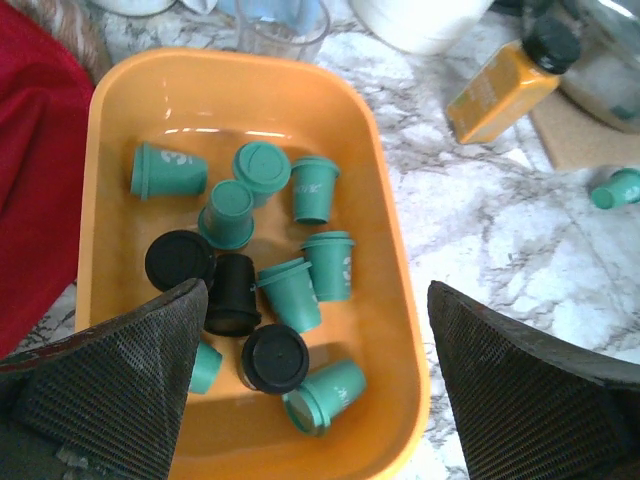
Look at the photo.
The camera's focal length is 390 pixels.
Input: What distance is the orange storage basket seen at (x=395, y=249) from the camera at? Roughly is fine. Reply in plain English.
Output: It's roughly 222 mm from the lens.
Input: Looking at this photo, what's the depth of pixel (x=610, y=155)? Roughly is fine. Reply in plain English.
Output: That's 411 mm.
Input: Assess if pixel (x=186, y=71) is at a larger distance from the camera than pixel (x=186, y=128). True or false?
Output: false
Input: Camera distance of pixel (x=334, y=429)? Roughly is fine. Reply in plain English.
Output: Its depth is about 232 mm.
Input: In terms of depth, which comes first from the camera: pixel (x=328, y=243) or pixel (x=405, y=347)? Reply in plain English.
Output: Pixel (x=405, y=347) is in front.
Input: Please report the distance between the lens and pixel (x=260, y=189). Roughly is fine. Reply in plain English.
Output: Approximately 238 mm.
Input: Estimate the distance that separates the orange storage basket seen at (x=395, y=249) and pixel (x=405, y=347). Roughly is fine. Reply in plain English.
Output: It's about 54 mm.
